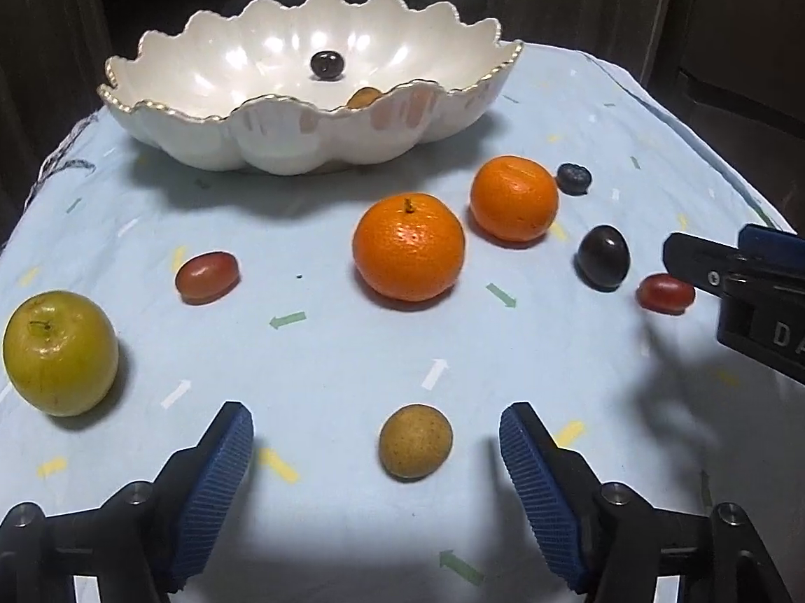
### After mirroring the image left-to-right, is the small red tomato at [662, 292] on the left or right side?
left

### Cropping slivers off the image's lower edge, which object is lost sooner, the orange-yellow fruit at [409, 242] or the blueberry at [328, 65]?
the orange-yellow fruit

### Making a collage where they overlap and the real depth order is kept, which of the orange-yellow fruit at [409, 242] or the blueberry at [328, 65] goes in front?
the orange-yellow fruit

### Is the small red tomato at [662, 292] closer to the image's right edge than to its left edge?
yes

